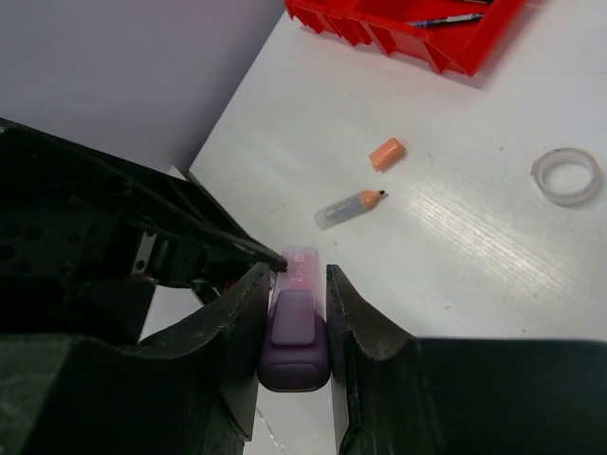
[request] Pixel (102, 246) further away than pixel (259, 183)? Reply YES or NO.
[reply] NO
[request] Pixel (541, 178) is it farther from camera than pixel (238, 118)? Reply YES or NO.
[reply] NO
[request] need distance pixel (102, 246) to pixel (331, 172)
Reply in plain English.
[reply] The distance of pixel (102, 246) from pixel (331, 172) is about 36.8 cm.
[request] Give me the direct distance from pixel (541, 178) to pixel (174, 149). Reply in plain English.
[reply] The distance separating pixel (541, 178) and pixel (174, 149) is roughly 64.1 cm.
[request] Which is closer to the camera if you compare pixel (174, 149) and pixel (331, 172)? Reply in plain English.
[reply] The nearer to the camera, of pixel (174, 149) and pixel (331, 172), is pixel (331, 172).
